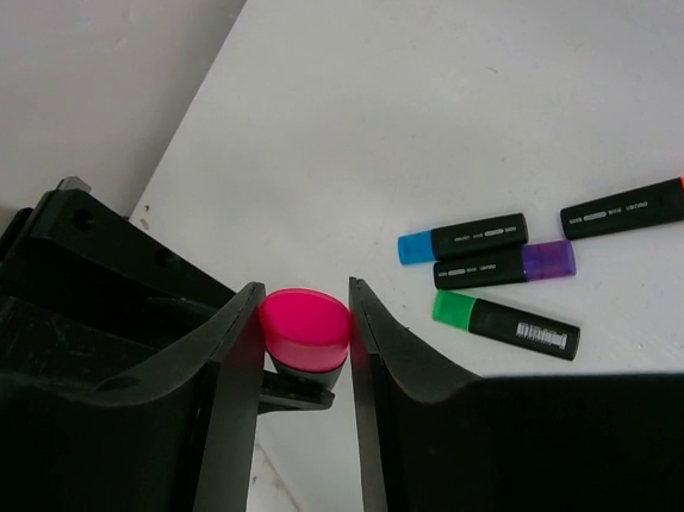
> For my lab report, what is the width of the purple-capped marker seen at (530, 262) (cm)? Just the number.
2.4
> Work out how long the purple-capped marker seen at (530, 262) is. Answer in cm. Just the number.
10.4
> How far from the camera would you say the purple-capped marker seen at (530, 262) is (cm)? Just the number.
33.4
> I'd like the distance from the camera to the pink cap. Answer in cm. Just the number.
12.9
